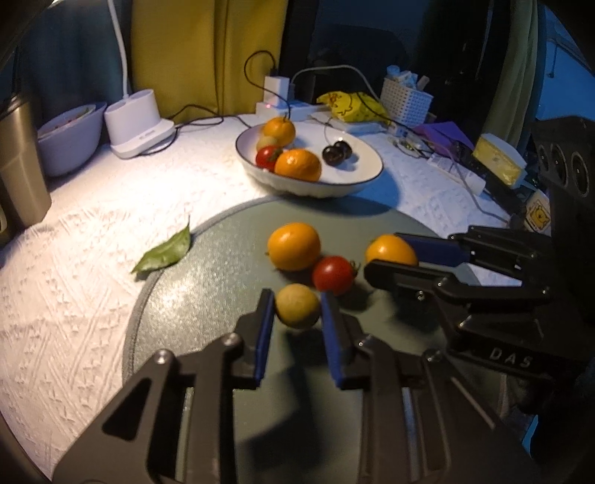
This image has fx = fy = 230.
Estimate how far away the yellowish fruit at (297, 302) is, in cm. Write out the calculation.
Actual span ≈ 2.4 cm
Endpoints: (297, 283), (297, 329)
Span in pixels = 329 − 283 = 46 px
Depth = focal length × actual span ÷ span in pixels = 230 × 2.4 ÷ 46 = 12.0 cm
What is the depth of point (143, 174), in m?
0.22
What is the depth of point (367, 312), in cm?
14.9
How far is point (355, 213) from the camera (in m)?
0.22
